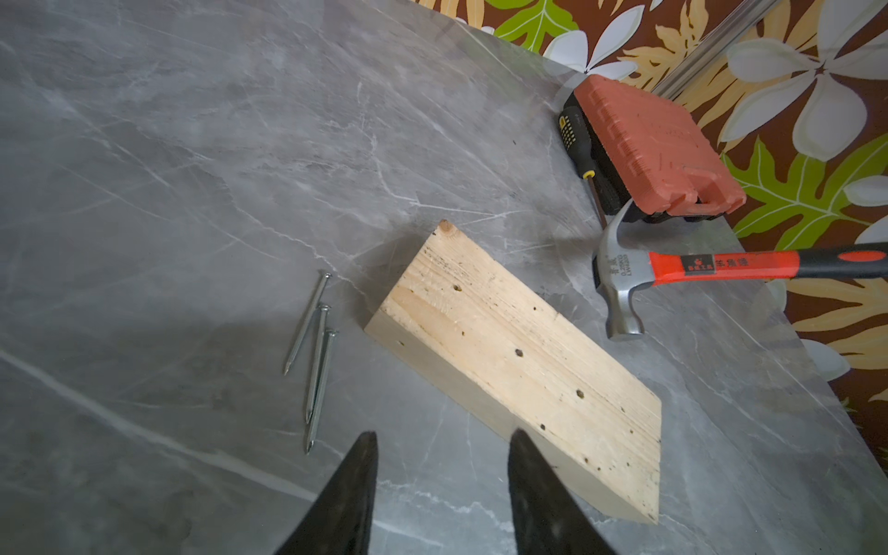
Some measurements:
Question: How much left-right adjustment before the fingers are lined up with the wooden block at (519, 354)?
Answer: 47 millimeters right

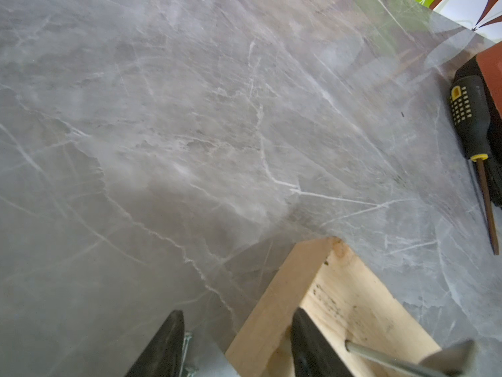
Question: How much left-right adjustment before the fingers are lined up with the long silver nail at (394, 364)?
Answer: 61 millimeters right

